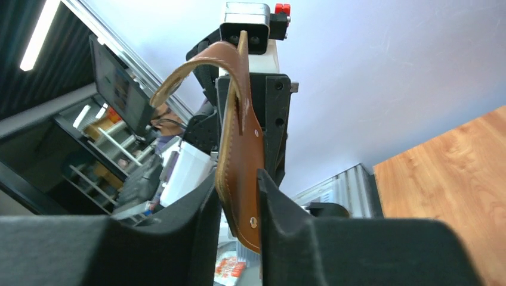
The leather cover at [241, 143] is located 2 centimeters from the end effector's fingertips.
